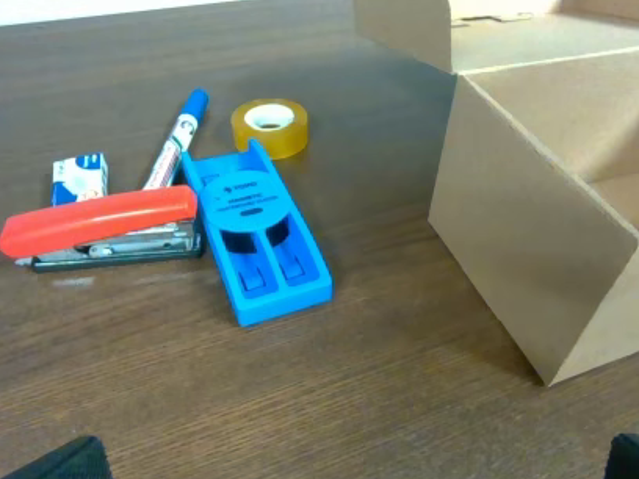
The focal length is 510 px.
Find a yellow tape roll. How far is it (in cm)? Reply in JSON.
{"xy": [271, 121], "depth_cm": 37.2}
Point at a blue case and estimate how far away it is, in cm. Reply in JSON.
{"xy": [267, 255], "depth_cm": 27.5}
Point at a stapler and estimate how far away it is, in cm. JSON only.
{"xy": [129, 227], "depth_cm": 27.3}
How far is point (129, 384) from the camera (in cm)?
24.6
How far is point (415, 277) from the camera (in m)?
0.303
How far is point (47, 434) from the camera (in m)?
0.227
